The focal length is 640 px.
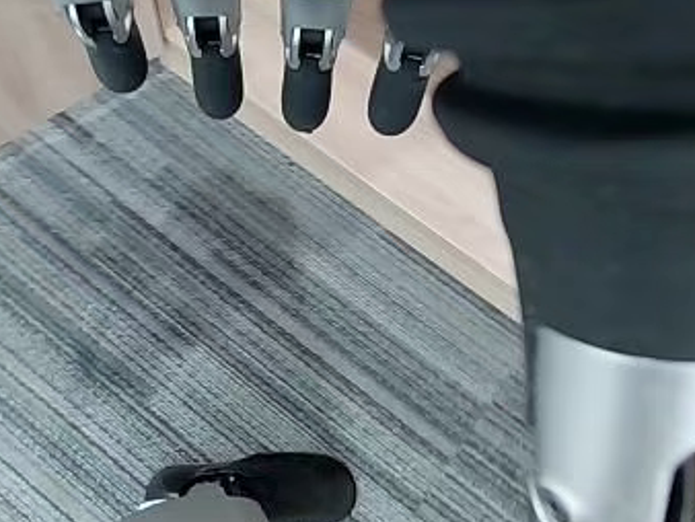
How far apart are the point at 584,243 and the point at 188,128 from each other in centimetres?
61.7

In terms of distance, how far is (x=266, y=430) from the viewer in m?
0.58

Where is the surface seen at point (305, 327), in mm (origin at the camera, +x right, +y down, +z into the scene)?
(-41, 63, 610)

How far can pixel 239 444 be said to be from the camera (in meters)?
0.57

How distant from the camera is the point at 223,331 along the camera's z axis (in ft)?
1.96

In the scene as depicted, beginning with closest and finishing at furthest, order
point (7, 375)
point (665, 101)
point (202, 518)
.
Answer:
point (665, 101) → point (202, 518) → point (7, 375)

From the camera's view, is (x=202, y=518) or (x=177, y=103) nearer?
(x=202, y=518)

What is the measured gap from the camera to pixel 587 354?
75mm

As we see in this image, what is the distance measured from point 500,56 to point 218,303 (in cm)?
55.8

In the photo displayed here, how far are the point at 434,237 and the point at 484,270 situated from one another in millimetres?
52

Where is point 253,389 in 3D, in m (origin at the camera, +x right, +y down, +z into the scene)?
(-0.087, 0.119, 0.588)

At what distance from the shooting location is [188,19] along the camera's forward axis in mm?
158

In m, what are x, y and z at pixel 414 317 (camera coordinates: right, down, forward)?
(0.062, 0.054, 0.627)

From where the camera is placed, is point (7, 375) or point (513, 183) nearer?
point (513, 183)

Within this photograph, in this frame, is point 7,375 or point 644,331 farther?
point 7,375

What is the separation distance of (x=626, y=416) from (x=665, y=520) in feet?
0.06

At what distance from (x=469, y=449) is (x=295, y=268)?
0.23 metres

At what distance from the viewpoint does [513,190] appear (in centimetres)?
7.1

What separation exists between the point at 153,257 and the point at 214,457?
19.7 cm

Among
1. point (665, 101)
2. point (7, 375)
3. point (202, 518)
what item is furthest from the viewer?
point (7, 375)

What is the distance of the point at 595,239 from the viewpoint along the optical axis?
67mm

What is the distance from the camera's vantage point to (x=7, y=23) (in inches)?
17.83

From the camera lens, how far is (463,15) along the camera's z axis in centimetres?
6.6
